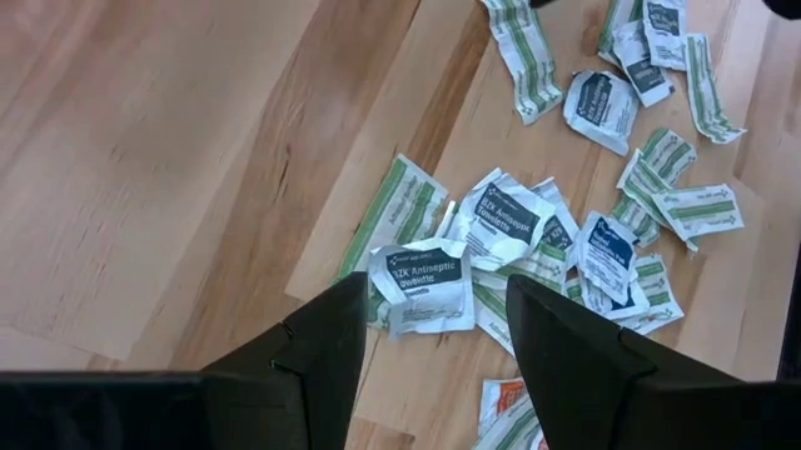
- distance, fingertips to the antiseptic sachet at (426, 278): 9 cm
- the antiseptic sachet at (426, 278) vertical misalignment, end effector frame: down: 3 cm
